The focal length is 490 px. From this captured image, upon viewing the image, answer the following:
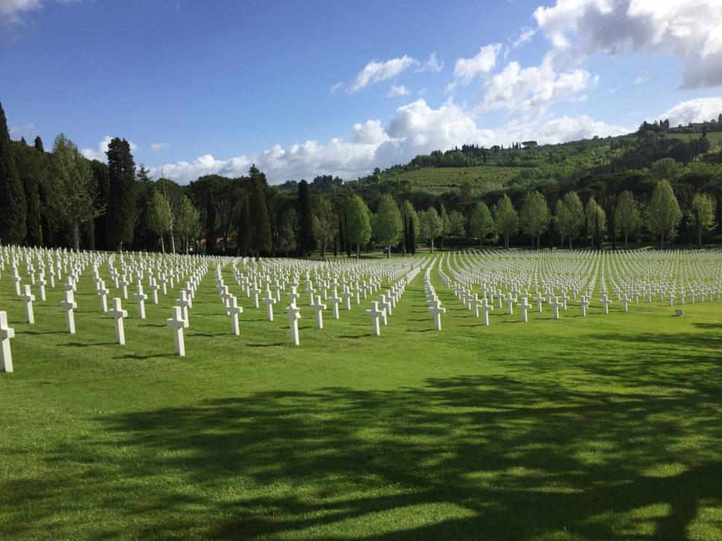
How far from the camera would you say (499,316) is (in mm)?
16637

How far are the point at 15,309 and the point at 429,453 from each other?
390 inches

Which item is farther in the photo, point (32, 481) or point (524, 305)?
point (524, 305)

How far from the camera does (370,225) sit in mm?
79900

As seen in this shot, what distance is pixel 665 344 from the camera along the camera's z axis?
11924mm

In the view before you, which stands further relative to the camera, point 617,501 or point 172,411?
point 172,411

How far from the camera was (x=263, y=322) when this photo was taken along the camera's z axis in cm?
1163

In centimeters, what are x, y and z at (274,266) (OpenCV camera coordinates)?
(-552, -28, 3147)

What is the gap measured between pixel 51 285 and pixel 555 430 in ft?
50.3

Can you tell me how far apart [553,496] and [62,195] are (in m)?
45.1

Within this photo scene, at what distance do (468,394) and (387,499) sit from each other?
3259mm

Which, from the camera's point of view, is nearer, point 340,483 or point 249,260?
point 340,483

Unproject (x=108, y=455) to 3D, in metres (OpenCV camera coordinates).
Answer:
(-2.26, 1.66, 4.43)

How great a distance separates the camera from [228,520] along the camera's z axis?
11.5 feet

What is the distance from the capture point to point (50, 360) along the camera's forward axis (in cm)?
722

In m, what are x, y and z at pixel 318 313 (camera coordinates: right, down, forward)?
(-0.99, 1.01, 11.48)

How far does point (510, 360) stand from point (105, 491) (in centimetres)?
757

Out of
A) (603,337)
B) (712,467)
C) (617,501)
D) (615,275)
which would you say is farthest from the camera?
(615,275)

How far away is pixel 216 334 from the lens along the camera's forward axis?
9.73 metres

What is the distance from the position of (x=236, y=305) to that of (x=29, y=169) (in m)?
44.9

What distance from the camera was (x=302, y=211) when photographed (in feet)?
217

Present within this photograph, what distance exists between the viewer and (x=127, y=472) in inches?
164

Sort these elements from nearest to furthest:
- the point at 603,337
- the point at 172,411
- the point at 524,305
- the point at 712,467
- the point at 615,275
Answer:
the point at 712,467, the point at 172,411, the point at 603,337, the point at 524,305, the point at 615,275
